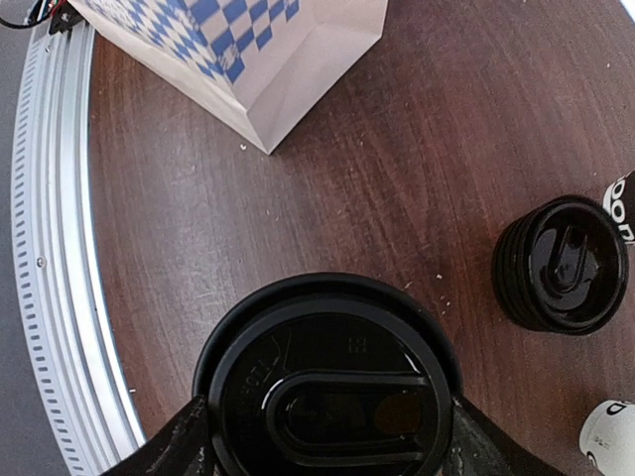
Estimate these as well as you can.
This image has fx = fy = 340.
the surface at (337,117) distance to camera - 25.7 cm
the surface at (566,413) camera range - 22.0 cm
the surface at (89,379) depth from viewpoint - 24.0 cm
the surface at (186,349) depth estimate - 24.2 cm
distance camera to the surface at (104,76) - 27.6 cm
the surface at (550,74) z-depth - 25.5 cm
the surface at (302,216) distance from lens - 24.9 cm
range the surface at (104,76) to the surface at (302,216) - 26.4 cm
